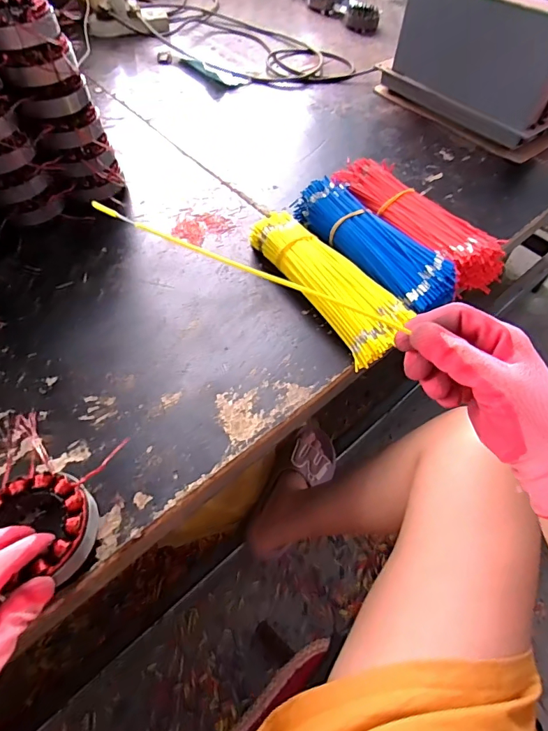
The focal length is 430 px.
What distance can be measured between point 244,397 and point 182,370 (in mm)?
76

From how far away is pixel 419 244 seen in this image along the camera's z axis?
53.8 cm

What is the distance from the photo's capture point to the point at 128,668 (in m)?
0.787

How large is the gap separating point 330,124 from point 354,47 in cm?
38.9

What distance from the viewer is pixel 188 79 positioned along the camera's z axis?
0.845 m

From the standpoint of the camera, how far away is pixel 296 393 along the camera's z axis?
45.7 cm

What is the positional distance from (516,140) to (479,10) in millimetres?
210

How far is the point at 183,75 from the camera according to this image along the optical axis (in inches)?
33.39

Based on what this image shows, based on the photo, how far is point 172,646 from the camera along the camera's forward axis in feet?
2.644

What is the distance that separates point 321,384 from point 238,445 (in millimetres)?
111

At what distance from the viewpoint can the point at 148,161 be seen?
0.690m

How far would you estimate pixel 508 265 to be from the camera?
1318mm

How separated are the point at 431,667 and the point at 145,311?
1.497 ft

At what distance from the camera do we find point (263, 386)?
0.461 meters

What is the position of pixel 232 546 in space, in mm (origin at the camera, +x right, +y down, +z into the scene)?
(-71, 312, 770)

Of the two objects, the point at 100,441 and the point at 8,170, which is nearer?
the point at 100,441

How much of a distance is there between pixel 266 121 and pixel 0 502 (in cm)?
72.8

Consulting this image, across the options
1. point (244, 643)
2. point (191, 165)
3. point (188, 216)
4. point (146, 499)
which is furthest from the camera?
point (244, 643)

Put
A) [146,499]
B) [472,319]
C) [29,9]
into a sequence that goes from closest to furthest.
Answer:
[472,319] → [146,499] → [29,9]

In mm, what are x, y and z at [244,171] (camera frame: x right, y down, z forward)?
(-46, -310, 680)

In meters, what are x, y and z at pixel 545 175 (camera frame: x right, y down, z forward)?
(0.469, -0.329, 0.712)

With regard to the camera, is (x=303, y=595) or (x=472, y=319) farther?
(x=303, y=595)

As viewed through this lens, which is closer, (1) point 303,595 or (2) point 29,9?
(2) point 29,9
